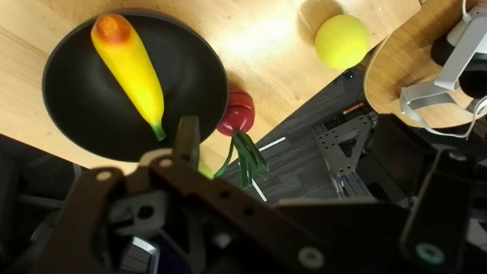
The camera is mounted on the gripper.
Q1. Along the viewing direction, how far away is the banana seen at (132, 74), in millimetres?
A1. Around 273 mm.

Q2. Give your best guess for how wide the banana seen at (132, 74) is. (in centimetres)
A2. Somewhere near 3.4 cm.

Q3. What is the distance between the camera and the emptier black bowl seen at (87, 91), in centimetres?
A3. Around 32.8 cm.

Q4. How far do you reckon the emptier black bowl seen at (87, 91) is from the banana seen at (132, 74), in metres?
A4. The distance is about 0.085 m.

